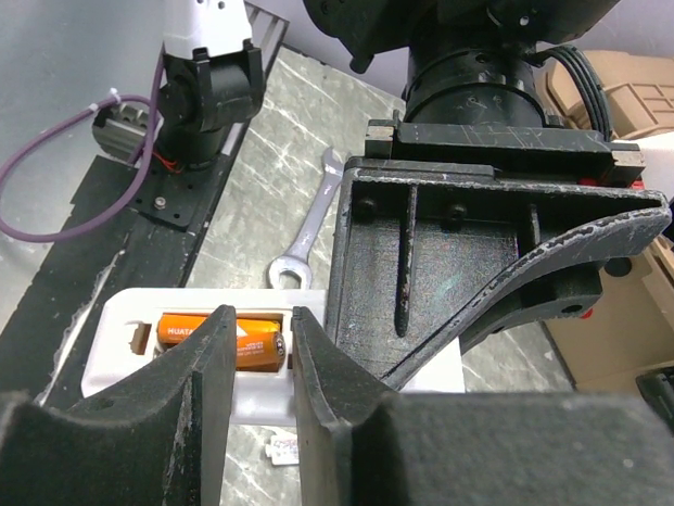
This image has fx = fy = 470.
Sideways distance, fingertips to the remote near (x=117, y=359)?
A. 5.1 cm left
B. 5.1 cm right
A
